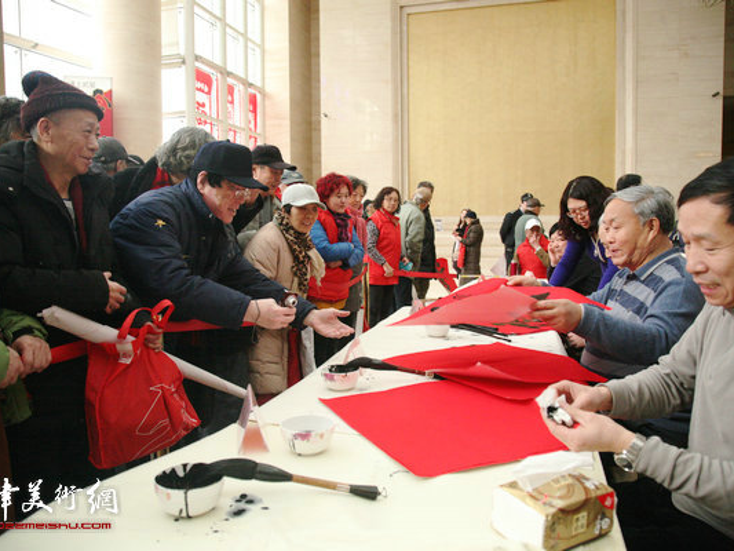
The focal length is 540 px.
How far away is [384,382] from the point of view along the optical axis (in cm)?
179

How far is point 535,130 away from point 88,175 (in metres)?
10.5

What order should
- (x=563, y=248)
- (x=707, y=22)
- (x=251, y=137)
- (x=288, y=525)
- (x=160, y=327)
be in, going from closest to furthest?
(x=288, y=525), (x=160, y=327), (x=563, y=248), (x=707, y=22), (x=251, y=137)

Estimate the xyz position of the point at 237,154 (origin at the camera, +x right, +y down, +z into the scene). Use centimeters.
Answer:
(-52, -48, 216)

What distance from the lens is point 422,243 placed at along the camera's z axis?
6.38m

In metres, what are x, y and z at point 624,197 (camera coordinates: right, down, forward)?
(0.95, -0.29, 2.03)

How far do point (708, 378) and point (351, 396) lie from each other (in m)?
0.92

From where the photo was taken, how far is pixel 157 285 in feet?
6.64

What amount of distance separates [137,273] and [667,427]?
1.91 meters

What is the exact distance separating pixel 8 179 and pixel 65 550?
1186 mm

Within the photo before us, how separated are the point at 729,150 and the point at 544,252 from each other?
9.58m

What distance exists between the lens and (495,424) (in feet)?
4.64

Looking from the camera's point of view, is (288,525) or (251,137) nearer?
(288,525)

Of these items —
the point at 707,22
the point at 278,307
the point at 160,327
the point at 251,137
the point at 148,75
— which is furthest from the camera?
the point at 251,137

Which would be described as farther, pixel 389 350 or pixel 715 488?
pixel 389 350

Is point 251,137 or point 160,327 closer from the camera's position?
point 160,327

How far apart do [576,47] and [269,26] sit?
6.87 meters

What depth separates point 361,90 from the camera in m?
11.3

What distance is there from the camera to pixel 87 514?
38.9 inches

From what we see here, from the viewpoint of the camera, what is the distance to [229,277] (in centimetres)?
251

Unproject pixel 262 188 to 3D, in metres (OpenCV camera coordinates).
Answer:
(-0.44, -0.37, 2.26)

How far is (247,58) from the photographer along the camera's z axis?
39.7 feet

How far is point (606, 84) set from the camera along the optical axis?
35.0ft
